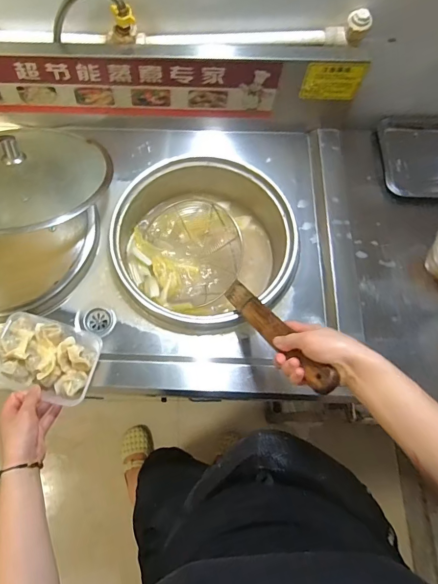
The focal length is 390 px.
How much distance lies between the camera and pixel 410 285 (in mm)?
803

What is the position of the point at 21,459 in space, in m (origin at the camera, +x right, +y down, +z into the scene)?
(-0.243, 0.206, 0.458)

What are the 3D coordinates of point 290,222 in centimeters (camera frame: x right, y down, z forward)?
(12.6, -12.7, 72.3)

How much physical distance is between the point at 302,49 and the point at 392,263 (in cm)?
43.2

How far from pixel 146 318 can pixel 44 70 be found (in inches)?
18.25

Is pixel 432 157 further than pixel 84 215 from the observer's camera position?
Yes

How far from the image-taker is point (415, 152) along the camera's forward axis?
90.6 cm

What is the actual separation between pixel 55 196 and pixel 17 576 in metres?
0.500

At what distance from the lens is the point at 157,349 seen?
0.658 meters

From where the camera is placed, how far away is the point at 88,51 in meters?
0.655

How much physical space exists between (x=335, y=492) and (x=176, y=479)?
0.236 meters

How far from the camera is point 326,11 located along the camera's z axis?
669 mm

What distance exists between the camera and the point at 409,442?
42.1cm

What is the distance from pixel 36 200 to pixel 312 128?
54.9 centimetres

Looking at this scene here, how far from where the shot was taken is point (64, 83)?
659 millimetres

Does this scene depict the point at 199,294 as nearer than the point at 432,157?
Yes

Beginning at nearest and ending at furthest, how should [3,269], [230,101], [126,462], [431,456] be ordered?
[431,456], [3,269], [230,101], [126,462]

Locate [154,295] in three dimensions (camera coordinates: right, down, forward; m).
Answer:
(-0.126, 0.005, 0.739)

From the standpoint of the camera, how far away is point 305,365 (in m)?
0.482

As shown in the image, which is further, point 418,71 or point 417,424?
point 418,71

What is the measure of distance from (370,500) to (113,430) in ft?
3.326

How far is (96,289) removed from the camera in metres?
0.667

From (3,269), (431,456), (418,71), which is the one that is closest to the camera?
(431,456)
